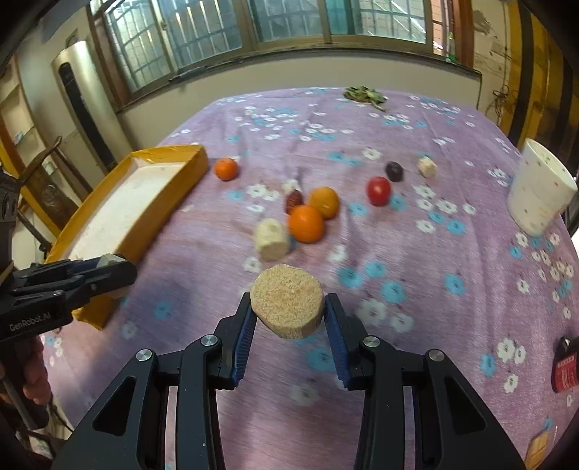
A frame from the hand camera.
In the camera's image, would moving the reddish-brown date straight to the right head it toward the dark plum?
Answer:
Yes.
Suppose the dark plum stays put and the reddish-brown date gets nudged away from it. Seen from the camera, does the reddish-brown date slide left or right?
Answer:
Left.
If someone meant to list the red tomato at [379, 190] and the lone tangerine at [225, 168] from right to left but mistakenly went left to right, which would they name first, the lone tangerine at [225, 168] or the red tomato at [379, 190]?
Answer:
The lone tangerine.
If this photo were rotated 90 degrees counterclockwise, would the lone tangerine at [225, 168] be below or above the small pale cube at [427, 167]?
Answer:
Below.
